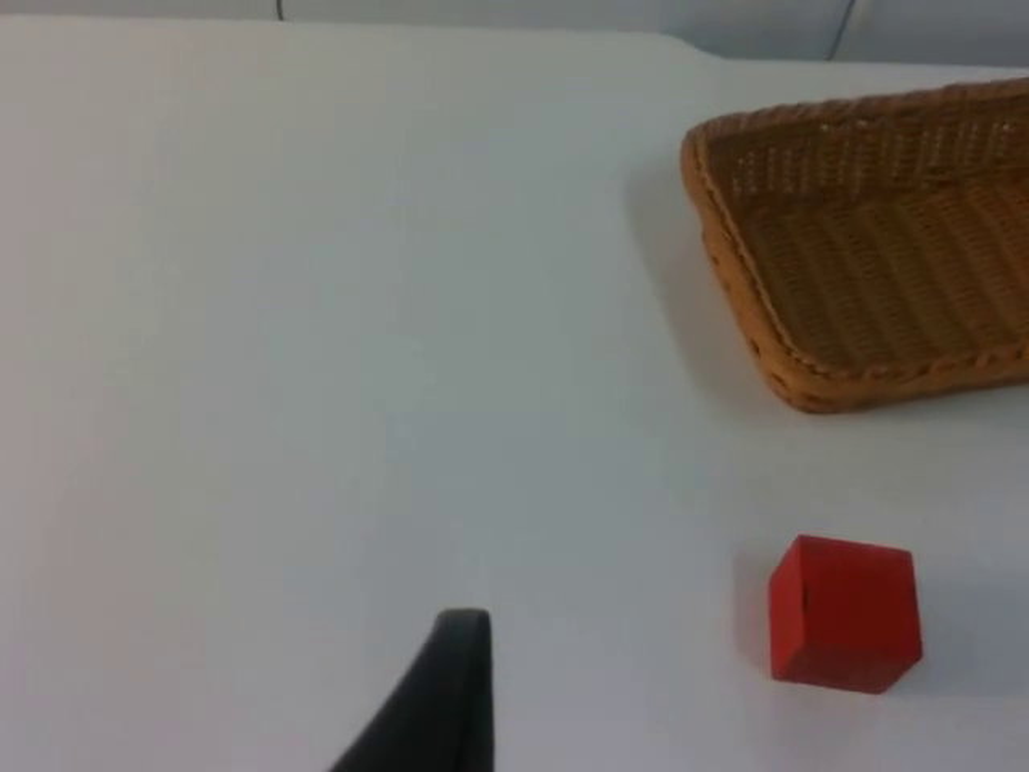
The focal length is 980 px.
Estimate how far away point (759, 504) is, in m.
0.49
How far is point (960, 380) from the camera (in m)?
0.47
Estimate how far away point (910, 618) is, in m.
0.41
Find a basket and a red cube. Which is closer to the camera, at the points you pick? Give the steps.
Basket: pixel (724, 267), depth ≈ 51.3 cm
Red cube: pixel (844, 615), depth ≈ 40.7 cm
Compare the depths: 40.7 < 51.3
Answer: red cube
